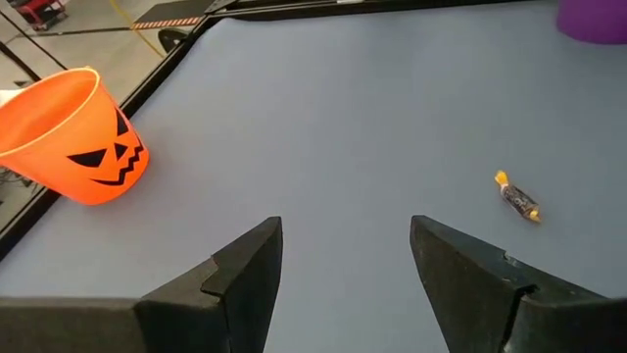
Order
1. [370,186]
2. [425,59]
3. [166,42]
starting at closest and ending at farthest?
1. [370,186]
2. [425,59]
3. [166,42]

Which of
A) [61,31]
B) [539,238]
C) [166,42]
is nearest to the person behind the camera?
[539,238]

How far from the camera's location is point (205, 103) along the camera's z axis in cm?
49.8

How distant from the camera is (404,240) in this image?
0.28 m

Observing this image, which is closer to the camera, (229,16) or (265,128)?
(265,128)

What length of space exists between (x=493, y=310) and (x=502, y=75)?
0.40 metres

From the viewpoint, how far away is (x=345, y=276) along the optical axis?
10.79 inches

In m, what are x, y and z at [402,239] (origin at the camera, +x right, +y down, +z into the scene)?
(0.077, 0.053, 0.282)

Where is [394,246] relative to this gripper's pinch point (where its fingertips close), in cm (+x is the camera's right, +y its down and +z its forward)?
(5.9, 4.0, 17.0)

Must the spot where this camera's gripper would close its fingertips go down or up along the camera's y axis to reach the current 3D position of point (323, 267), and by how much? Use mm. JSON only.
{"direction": "down", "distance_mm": 59}

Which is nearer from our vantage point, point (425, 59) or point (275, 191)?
point (275, 191)

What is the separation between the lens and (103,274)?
0.34 meters

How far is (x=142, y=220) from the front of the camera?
37.4 centimetres

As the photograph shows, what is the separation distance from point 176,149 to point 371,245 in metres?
0.31

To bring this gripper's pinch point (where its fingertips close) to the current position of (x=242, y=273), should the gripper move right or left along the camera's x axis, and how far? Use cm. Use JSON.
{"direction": "left", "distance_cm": 2.6}

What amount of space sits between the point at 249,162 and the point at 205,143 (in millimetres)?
87

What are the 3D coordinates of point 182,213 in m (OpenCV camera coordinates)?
(-0.154, 0.039, 0.365)

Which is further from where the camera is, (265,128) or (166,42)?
(166,42)

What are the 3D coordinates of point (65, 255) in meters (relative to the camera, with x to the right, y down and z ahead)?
(-0.293, 0.089, 0.367)

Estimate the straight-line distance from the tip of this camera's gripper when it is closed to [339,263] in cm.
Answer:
18.2

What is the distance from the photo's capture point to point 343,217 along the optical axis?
311 mm

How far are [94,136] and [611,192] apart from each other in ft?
1.67

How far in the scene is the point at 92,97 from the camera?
0.34m

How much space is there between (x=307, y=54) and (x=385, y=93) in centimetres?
17.7

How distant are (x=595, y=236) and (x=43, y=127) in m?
0.61

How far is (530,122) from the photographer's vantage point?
1.083 feet

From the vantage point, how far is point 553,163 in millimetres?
294
